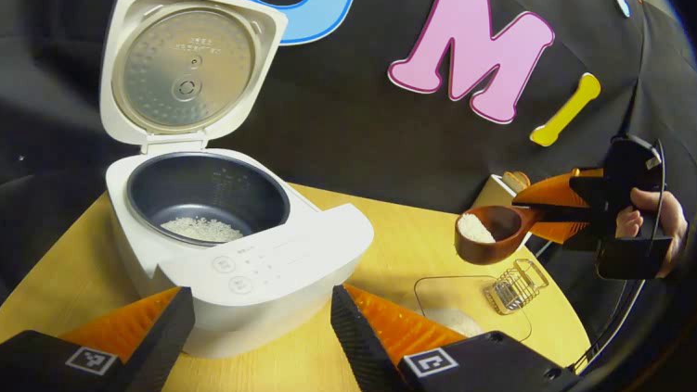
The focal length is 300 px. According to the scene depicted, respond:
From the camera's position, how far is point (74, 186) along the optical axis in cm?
49.4

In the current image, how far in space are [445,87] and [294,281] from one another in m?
0.512

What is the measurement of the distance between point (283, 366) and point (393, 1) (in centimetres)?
62.3

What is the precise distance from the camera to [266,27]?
339 millimetres

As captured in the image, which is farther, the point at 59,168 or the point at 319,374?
the point at 59,168

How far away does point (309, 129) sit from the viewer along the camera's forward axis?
1.884 feet

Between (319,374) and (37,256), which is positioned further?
(37,256)

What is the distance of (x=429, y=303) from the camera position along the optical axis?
1.668ft

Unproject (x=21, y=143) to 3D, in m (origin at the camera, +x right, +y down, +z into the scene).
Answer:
(-0.667, -0.102, 0.326)

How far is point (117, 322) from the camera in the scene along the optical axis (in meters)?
0.084

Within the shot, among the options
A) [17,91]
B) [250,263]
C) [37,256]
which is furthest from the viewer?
[37,256]

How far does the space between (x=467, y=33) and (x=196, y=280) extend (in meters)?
0.594

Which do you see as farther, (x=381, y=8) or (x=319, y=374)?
(x=381, y=8)

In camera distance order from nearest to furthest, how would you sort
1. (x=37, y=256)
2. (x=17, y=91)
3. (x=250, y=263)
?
(x=250, y=263)
(x=17, y=91)
(x=37, y=256)

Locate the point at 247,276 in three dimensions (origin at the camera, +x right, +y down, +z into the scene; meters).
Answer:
(-0.068, 0.067, 0.197)

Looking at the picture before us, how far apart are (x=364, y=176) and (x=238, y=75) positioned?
0.405 m

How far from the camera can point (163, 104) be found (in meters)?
0.316

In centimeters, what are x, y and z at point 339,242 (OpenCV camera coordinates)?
(-0.7, 4.9, 27.6)

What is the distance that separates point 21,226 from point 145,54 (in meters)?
0.604

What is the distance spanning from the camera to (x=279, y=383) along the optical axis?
27.5 centimetres

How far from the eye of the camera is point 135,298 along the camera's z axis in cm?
28.3

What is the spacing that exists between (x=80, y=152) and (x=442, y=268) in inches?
34.45

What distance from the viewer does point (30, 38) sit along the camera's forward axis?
0.230 meters
